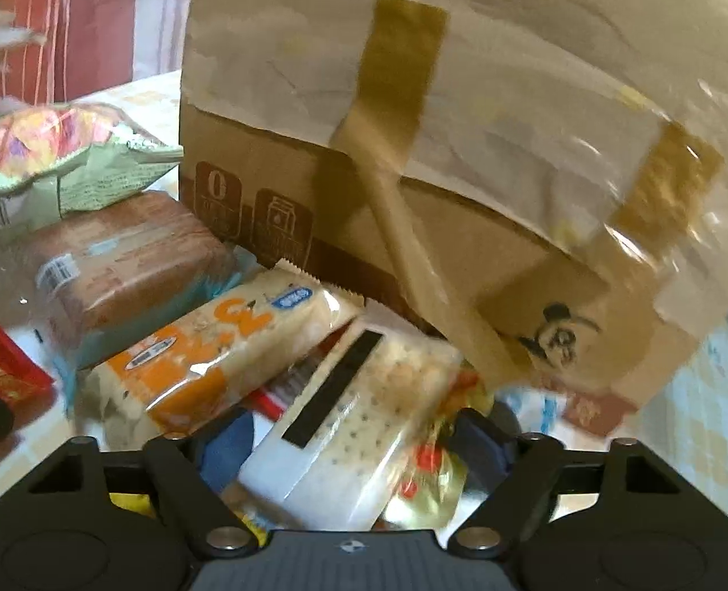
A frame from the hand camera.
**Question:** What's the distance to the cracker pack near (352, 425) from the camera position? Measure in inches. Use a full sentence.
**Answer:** The estimated depth of the cracker pack near (352, 425) from the camera is 5.5 inches.

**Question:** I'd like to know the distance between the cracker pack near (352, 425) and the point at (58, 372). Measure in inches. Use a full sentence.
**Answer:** Taking depth into account, the cracker pack near (352, 425) and the point at (58, 372) are 4.9 inches apart.

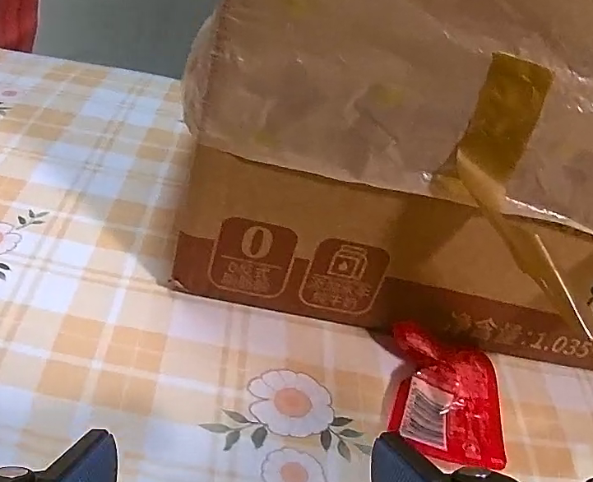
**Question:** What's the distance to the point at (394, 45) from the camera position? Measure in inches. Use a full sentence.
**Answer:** The estimated depth of the point at (394, 45) from the camera is 8.9 inches.

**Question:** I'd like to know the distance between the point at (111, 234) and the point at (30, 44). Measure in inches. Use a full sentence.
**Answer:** Taking depth into account, the point at (111, 234) and the point at (30, 44) are 23.6 inches apart.

